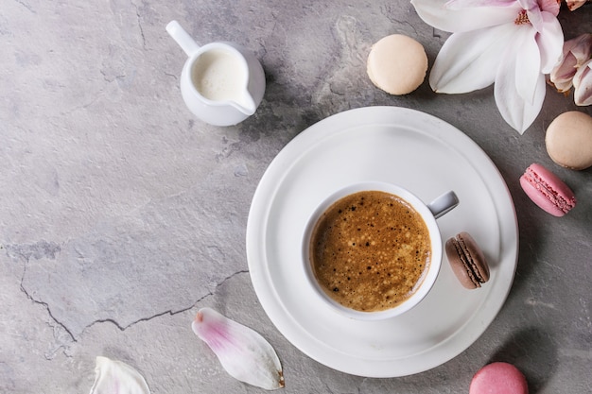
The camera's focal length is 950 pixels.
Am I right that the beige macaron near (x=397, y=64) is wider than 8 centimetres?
No
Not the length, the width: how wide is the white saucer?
18.5 centimetres
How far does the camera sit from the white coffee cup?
60.8 centimetres
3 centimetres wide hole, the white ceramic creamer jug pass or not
No
